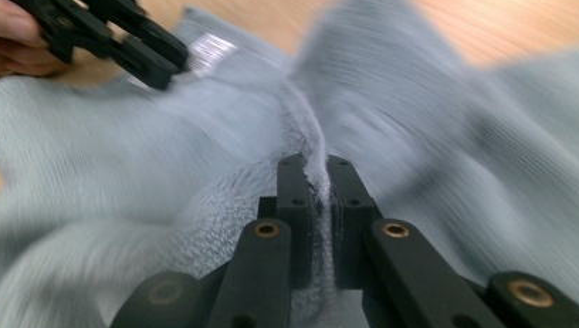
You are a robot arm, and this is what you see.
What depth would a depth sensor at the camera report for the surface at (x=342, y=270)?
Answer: 8 cm
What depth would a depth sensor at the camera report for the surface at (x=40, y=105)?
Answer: 23 cm
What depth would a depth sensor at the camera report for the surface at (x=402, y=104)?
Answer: 19 cm
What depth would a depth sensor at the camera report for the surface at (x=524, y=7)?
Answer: 25 cm
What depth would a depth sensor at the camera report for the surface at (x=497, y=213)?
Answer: 14 cm
